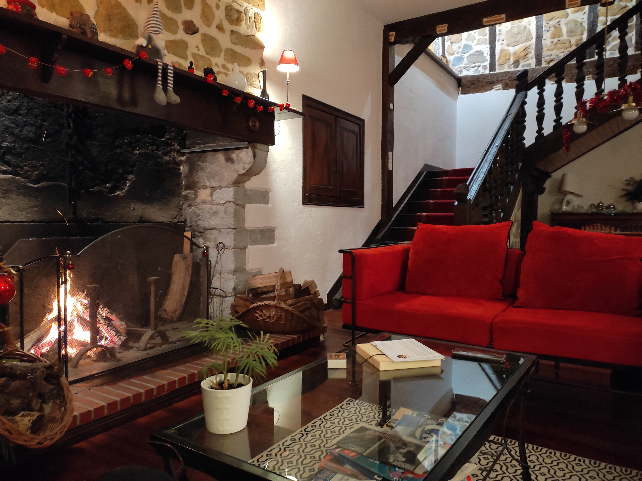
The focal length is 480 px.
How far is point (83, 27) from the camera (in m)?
2.381
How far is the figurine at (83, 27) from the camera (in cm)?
242.4
